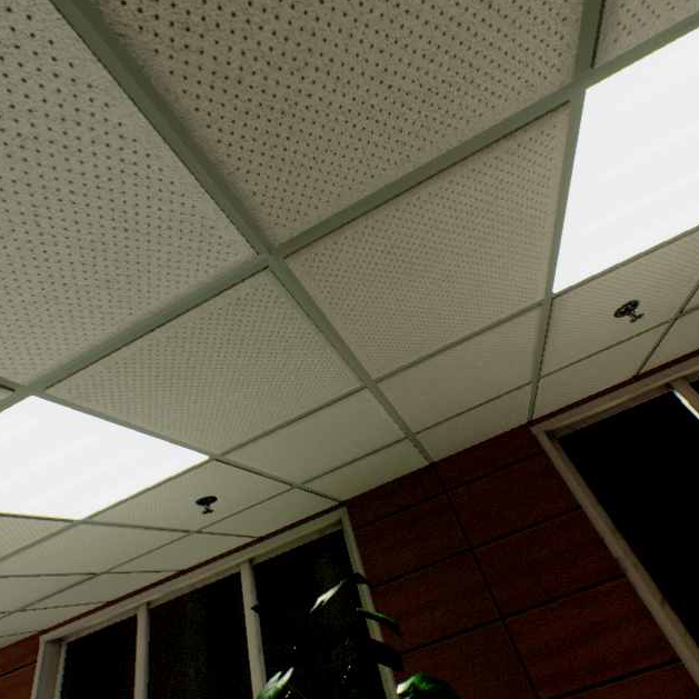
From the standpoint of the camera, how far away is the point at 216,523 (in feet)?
9.90

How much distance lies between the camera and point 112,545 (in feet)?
8.81

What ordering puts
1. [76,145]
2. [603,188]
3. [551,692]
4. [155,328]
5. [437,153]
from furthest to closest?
1. [551,692]
2. [603,188]
3. [155,328]
4. [437,153]
5. [76,145]

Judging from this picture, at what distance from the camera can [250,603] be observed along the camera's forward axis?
363cm

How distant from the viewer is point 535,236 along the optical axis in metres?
1.40

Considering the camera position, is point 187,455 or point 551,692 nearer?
point 187,455

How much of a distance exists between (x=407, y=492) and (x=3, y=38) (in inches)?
144

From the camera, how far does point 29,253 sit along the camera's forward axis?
90 centimetres

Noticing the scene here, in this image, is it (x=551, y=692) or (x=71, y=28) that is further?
(x=551, y=692)

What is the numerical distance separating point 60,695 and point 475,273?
20.1 feet

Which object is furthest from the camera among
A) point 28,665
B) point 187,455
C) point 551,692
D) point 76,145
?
point 28,665

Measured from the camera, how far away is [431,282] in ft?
4.72

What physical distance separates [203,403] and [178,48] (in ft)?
4.24

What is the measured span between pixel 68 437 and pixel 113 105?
4.55 ft

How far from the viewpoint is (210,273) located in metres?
1.10

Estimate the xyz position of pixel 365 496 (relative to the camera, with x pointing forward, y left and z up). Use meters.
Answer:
(3.62, -0.16, -1.50)

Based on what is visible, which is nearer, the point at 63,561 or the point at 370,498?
the point at 63,561

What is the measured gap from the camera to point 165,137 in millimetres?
808

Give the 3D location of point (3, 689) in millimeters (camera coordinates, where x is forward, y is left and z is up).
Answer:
(4037, 3949, -3886)

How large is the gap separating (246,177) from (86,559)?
3.30 meters

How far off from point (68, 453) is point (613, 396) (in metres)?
4.01

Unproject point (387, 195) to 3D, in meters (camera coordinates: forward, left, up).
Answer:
(1.09, -0.12, 0.47)

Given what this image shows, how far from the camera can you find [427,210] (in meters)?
1.16
